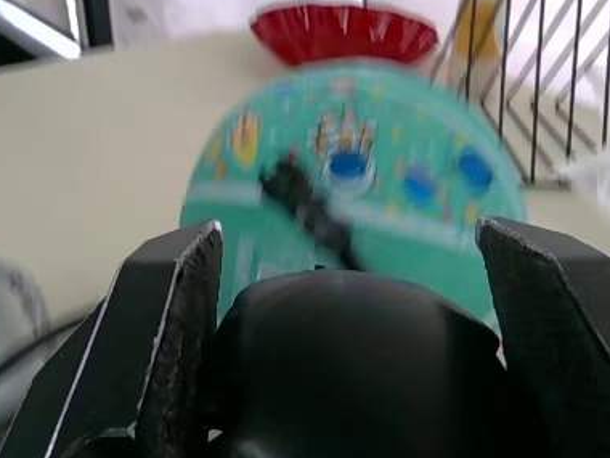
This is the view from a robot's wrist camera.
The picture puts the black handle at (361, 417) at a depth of seven centimetres.
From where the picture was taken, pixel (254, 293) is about eight centimetres away.
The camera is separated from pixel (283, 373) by seven centimetres.
